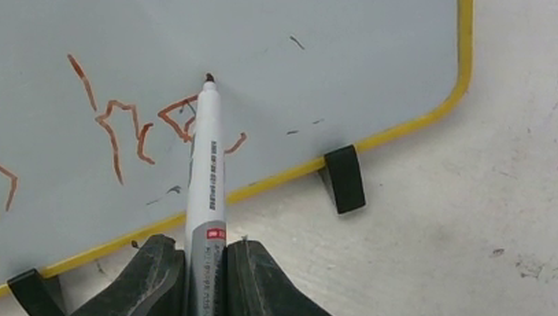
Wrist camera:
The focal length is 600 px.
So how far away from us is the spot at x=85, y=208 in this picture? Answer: That's 23.0 cm.
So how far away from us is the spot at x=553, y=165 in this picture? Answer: That's 27.8 cm.
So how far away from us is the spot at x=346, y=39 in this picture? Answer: That's 21.4 cm.
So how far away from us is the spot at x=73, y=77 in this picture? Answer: That's 19.1 cm.
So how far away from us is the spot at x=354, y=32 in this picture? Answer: That's 21.3 cm.
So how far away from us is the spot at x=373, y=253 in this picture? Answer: That's 26.9 cm.
